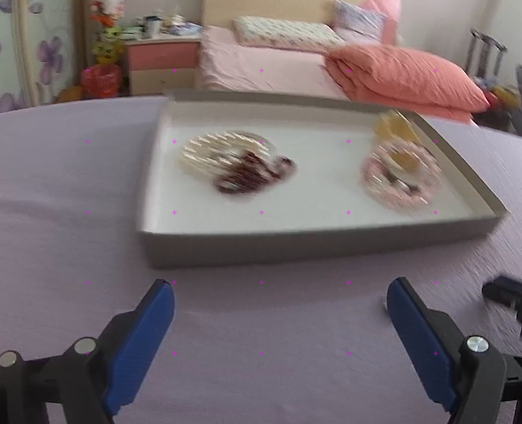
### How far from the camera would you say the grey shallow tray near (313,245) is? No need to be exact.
Approximately 197 millimetres

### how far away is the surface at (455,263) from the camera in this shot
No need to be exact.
Approximately 226 millimetres

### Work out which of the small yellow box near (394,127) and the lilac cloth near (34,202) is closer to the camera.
The lilac cloth

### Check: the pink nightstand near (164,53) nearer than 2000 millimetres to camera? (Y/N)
Y

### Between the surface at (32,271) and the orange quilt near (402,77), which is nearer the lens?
The surface at (32,271)

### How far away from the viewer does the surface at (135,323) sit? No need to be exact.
Approximately 83 millimetres

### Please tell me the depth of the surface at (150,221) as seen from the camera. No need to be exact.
Approximately 205 millimetres

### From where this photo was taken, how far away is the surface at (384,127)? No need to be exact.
Approximately 329 millimetres

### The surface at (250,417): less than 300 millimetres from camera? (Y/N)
Y

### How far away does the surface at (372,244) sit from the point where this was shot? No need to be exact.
Approximately 212 millimetres

